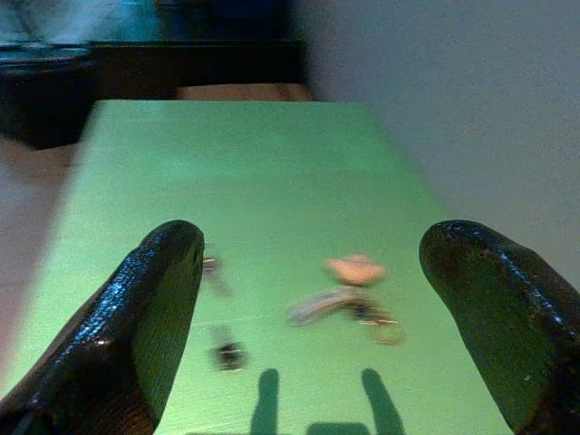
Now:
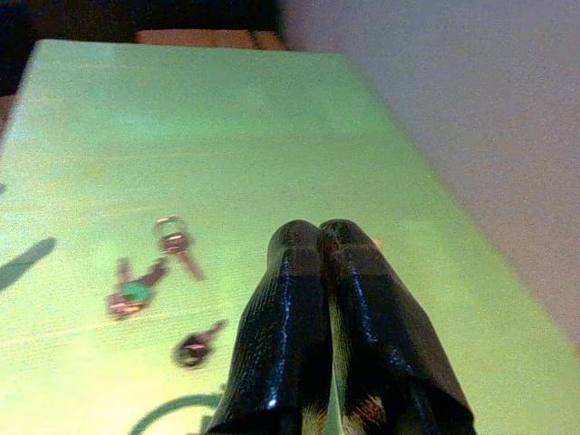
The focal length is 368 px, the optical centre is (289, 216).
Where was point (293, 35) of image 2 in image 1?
[316, 87]
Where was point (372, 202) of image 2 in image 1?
[382, 232]
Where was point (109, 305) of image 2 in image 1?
hidden
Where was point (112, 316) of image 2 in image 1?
hidden
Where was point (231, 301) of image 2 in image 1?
[254, 314]
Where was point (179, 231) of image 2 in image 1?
[213, 255]
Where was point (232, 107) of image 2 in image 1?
[260, 151]
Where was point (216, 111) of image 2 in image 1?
[246, 155]
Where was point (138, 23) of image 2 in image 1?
[181, 80]
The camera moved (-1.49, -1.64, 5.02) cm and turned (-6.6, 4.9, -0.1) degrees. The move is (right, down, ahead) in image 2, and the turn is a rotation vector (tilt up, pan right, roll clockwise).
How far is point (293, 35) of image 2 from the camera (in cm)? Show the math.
Match in image 1: (316, 87)
Lens distortion: small
Corrected for the turn = (316, 87) rotated by (6.6, -4.9, 0.1) degrees = (285, 38)
Disparity in x = 285 - 293 = -8 px, too small to triangulate
Depth ≈ 82.9 cm
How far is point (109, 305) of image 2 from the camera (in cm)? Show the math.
Match in image 1: hidden, so can't triangulate
Depth ≈ 27.4 cm
